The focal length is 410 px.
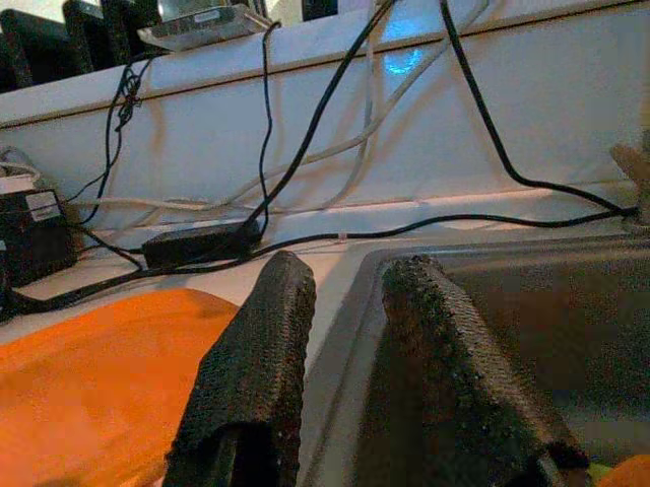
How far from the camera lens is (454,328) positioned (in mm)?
70

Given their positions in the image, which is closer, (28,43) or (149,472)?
(149,472)

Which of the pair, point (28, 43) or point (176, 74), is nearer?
point (176, 74)

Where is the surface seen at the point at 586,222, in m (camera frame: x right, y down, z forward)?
(0.255, -0.016, 0.395)

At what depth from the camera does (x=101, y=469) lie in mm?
168

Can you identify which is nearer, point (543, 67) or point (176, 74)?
point (543, 67)

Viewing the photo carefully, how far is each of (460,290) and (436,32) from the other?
37.2 centimetres

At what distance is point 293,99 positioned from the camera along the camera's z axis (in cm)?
44.1

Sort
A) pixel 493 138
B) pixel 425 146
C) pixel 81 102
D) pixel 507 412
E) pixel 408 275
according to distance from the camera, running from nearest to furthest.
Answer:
pixel 507 412, pixel 408 275, pixel 493 138, pixel 425 146, pixel 81 102

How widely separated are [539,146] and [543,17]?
11.5 cm

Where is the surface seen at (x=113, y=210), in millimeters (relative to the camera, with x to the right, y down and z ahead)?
(-288, -38, 552)

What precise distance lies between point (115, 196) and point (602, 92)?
572mm

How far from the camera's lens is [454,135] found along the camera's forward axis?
418mm

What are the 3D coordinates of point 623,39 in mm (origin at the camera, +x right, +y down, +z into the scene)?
(263, -176, 358)

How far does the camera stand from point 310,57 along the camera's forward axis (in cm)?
42.1

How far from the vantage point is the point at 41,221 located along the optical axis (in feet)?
1.676

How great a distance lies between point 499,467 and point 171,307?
30.7 cm

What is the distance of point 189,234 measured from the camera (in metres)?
0.483

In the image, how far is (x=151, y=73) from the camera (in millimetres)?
469

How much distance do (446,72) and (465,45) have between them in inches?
1.14

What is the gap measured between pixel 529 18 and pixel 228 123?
0.322m

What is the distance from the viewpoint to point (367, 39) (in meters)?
0.386

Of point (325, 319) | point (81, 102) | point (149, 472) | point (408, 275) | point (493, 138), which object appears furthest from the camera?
point (81, 102)
